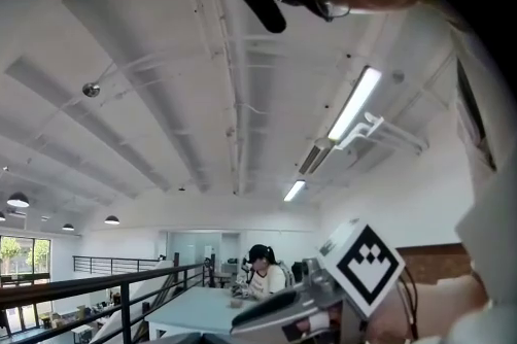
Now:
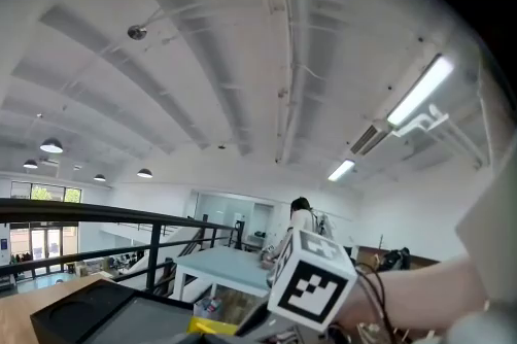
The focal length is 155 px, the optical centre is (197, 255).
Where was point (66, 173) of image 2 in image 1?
[34, 224]
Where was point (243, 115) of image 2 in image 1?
[198, 157]
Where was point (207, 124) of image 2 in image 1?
[166, 168]
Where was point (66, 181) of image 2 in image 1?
[34, 232]
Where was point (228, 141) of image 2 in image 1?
[187, 182]
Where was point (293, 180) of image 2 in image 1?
[252, 207]
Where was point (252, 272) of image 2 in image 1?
[222, 316]
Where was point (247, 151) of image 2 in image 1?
[206, 188]
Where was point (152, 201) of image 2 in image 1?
[123, 246]
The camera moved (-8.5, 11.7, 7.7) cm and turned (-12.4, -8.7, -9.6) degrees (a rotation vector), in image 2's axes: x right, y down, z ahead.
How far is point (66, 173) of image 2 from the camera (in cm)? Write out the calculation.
In image 1: (34, 224)
Lens distortion: too large to triangulate
Depth by eye ≈ 476.8 cm
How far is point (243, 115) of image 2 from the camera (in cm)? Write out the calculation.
In image 1: (198, 157)
Lens distortion: too large to triangulate
Depth by eye ≈ 281.7 cm
